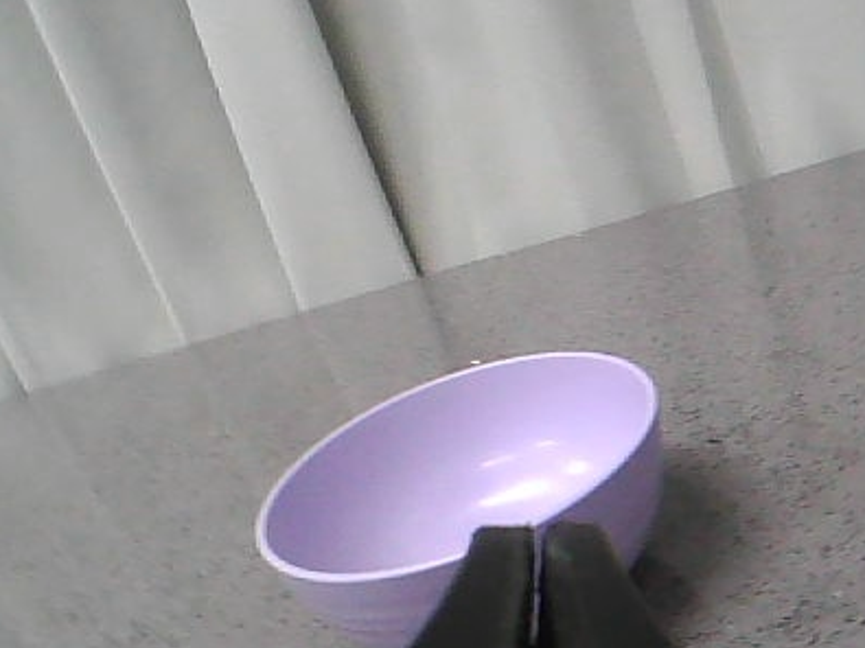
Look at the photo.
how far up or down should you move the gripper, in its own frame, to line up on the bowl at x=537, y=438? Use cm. 10.5 down
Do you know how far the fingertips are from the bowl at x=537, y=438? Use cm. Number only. 27.3
